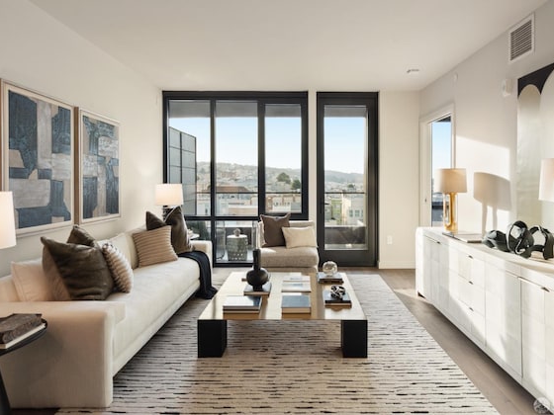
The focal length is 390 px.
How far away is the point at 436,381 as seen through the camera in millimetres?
2524

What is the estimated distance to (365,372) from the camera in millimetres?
2659

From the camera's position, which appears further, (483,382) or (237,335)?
(237,335)

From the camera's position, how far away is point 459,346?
10.2 feet

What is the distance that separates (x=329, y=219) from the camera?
6103mm

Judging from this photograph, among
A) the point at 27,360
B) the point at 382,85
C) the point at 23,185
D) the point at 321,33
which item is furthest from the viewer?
the point at 382,85

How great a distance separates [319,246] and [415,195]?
1694 millimetres

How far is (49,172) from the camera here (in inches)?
127

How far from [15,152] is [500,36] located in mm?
4264

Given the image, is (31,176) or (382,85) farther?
(382,85)

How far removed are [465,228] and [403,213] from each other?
1636 millimetres

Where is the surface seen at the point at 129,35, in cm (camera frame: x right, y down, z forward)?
(-141, -165, 371)

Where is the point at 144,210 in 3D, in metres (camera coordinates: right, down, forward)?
(-1.80, 0.05, 5.30)

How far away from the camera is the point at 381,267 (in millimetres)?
5956

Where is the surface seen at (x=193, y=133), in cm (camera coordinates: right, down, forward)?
(-133, -117, 616)

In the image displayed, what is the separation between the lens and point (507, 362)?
2521mm

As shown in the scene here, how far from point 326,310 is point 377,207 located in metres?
3.40

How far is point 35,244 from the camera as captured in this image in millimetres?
3098

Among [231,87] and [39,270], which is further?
[231,87]

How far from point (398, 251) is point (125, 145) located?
419cm

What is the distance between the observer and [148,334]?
297cm

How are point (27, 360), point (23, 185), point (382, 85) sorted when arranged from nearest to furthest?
point (27, 360) < point (23, 185) < point (382, 85)

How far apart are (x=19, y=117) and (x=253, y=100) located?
3.68m
